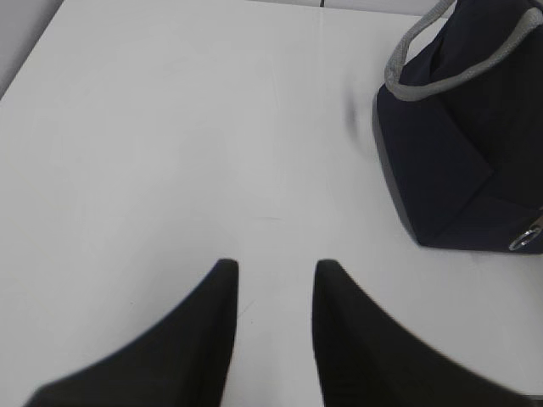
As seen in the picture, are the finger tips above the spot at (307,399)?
Yes.

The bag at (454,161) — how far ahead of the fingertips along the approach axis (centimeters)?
About 24.0 cm, forward only.

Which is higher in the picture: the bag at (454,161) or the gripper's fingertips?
In the picture, the bag at (454,161) appears higher than the gripper's fingertips.

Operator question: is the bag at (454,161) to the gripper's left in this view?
No.

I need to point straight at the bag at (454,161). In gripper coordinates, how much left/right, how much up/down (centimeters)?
The gripper should go 15.1 cm right and 3.2 cm down.

